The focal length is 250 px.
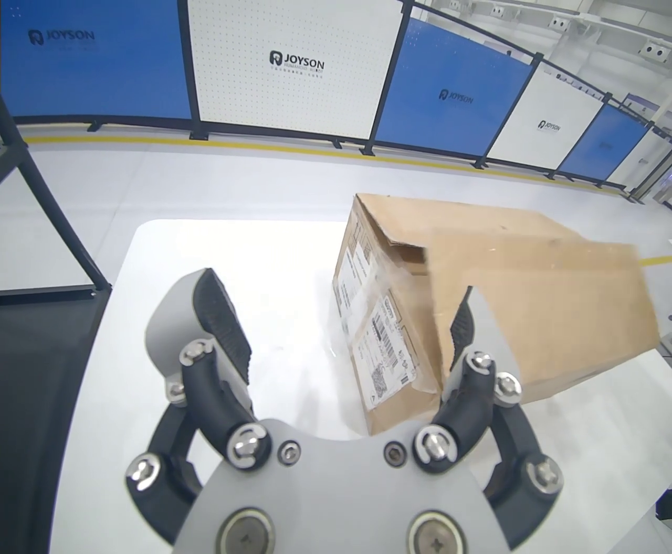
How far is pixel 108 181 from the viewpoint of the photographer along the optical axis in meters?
1.451

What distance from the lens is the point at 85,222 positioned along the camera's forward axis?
120.1 centimetres

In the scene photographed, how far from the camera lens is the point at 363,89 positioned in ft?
6.672

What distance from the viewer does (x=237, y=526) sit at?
47 mm

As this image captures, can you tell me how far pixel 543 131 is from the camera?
275.1 centimetres

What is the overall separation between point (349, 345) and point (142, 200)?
5.511ft

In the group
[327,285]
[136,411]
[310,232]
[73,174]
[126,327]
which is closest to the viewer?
[136,411]

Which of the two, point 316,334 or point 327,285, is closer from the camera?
point 316,334

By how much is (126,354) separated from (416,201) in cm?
39.7

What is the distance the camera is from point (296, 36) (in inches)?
65.80

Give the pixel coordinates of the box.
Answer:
(535,301)

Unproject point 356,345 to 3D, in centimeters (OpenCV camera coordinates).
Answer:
(1.8, 8.5, 31.3)

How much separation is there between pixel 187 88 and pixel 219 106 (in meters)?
0.243

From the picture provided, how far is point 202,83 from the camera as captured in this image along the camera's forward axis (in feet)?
5.777

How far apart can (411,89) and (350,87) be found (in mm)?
560

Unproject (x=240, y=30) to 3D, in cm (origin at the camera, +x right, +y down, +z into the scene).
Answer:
(-69.1, -166.7, 158.1)

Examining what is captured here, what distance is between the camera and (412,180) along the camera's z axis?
2316mm
